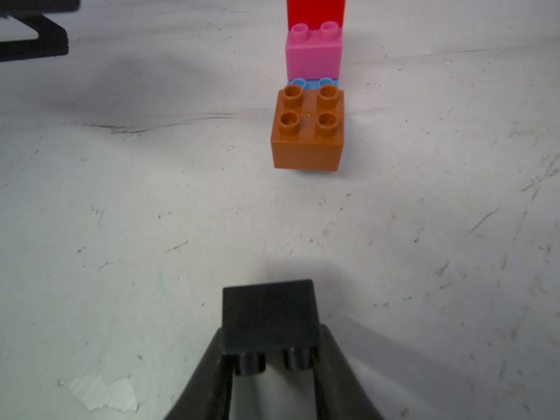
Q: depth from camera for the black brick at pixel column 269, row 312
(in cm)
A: 8.1 centimetres
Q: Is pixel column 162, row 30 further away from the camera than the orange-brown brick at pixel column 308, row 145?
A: yes
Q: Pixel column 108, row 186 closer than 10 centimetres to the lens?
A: no
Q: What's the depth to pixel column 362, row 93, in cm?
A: 16.5 centimetres
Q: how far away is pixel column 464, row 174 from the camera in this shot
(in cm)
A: 13.2 centimetres
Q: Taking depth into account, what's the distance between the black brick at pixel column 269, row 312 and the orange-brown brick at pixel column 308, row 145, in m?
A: 0.064 metres
